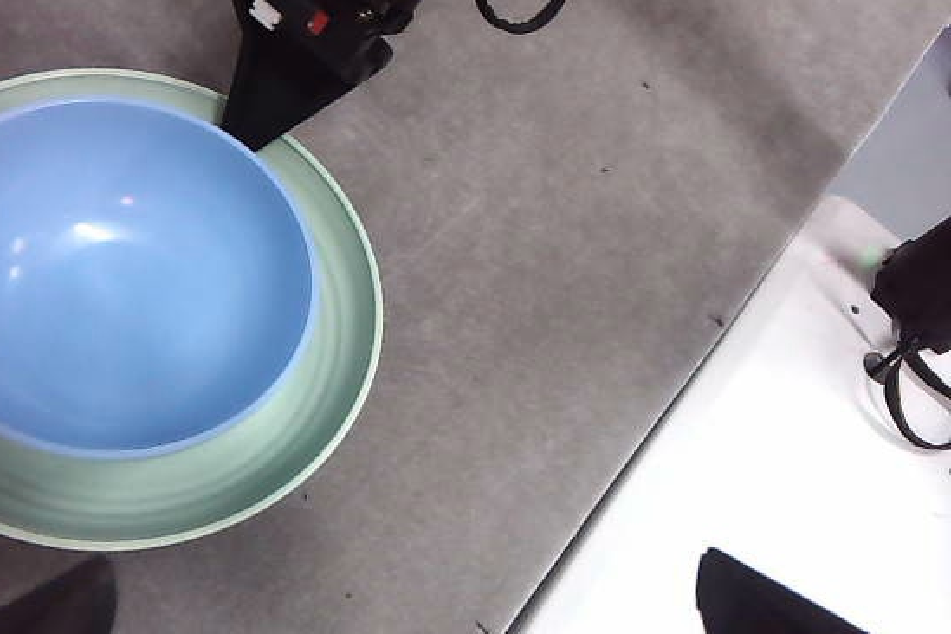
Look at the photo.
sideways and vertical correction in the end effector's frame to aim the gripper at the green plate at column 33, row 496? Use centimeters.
left by 14.0 centimetres; down by 6.9 centimetres

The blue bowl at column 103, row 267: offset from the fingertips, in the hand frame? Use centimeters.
left by 12.8 centimetres; up by 0.2 centimetres; forward by 21.9 centimetres

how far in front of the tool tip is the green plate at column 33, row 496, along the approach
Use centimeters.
15.4 centimetres

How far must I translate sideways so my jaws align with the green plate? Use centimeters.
left by 14.0 centimetres

